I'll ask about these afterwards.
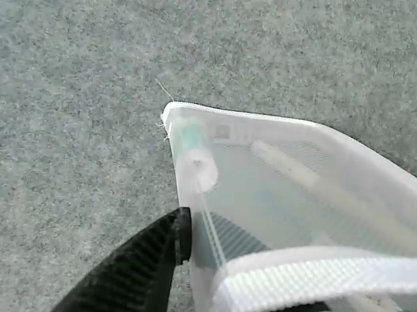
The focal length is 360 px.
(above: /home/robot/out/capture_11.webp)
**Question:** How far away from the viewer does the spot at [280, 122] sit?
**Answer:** about 278 millimetres

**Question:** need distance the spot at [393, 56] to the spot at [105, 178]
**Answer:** about 248 millimetres

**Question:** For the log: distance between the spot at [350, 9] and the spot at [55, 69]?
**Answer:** about 232 millimetres

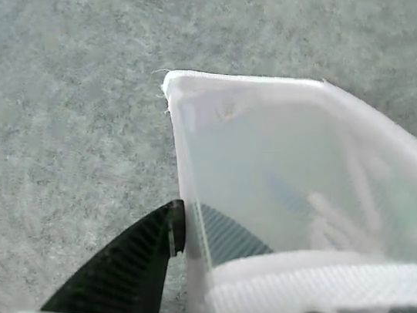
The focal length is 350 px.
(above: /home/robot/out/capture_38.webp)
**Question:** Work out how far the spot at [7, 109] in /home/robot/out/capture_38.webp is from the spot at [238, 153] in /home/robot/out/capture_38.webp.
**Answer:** about 169 millimetres

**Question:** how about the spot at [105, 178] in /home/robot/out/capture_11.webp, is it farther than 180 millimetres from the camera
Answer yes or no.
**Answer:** yes

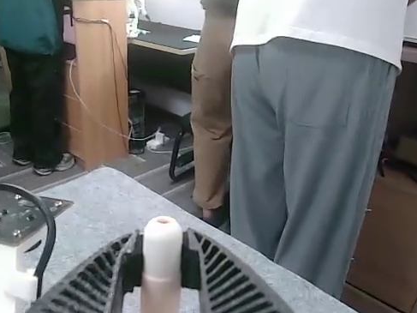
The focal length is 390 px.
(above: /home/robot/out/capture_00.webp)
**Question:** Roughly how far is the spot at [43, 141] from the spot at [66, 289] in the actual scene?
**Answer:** about 1824 millimetres

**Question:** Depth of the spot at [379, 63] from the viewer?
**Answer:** about 654 millimetres

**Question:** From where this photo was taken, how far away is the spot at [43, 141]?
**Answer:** about 1762 millimetres

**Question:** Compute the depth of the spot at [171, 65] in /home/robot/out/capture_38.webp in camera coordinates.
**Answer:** about 262 millimetres

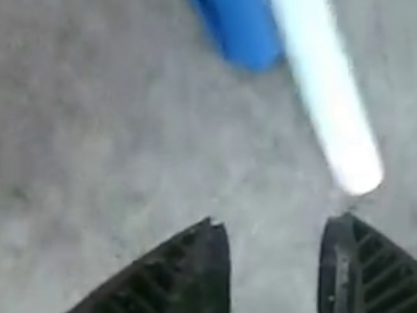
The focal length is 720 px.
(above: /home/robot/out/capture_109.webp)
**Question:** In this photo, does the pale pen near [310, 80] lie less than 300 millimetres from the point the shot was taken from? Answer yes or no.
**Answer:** yes

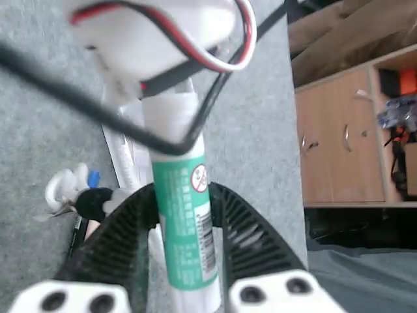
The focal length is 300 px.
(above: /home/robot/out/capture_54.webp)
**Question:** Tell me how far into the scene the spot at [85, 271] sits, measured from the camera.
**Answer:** about 84 millimetres

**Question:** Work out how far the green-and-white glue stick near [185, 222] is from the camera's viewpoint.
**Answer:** about 116 millimetres

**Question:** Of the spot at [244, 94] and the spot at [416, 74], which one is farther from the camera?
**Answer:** the spot at [416, 74]

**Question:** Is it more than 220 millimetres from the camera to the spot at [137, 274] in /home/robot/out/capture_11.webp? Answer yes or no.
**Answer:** no

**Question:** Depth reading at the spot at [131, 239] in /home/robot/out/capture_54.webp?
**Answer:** about 98 millimetres

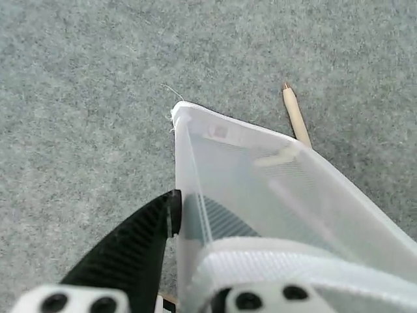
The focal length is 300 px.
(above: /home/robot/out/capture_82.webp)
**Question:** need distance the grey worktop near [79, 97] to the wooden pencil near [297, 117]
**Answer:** about 194 millimetres

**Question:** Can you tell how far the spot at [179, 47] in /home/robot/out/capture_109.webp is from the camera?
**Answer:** about 163 millimetres

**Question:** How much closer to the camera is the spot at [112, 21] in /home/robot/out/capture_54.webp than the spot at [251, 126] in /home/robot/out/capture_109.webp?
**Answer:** 82 millimetres

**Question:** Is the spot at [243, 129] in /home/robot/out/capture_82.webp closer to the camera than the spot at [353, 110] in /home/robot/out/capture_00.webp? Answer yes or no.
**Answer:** yes

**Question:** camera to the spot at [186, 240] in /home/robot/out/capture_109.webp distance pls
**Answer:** about 129 millimetres

